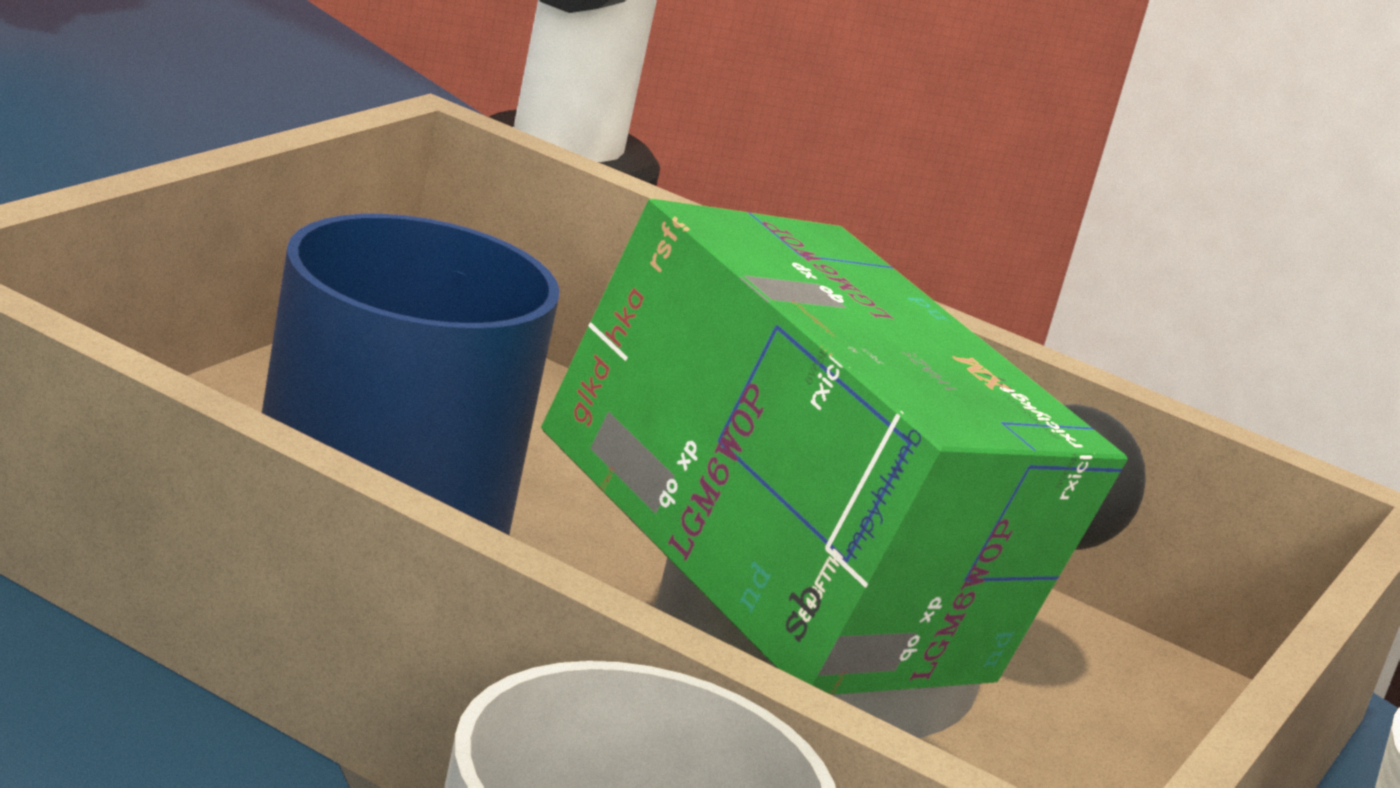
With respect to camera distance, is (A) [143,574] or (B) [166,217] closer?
(A) [143,574]

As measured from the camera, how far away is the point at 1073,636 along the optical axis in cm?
72.8

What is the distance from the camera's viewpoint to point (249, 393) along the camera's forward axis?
2.480ft

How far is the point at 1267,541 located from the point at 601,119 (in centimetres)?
34.1

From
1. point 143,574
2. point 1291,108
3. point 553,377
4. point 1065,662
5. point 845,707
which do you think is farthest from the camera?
point 1291,108

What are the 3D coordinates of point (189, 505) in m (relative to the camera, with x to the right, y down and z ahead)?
(-0.129, 0.028, 0.590)

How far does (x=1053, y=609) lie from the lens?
741mm

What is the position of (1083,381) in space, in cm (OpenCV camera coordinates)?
(12.0, -0.4, 73.0)

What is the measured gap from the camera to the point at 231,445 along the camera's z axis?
57.7 cm

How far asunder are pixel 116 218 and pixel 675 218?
20.0 cm

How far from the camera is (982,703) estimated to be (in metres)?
0.68

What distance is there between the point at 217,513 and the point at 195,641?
1.52 inches

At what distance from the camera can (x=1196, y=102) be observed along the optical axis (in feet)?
8.97

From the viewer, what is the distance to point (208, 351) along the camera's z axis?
76.3 cm

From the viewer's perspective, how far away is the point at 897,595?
54.8 cm

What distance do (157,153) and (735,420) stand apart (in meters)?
0.45

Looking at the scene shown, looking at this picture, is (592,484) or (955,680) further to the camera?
(592,484)
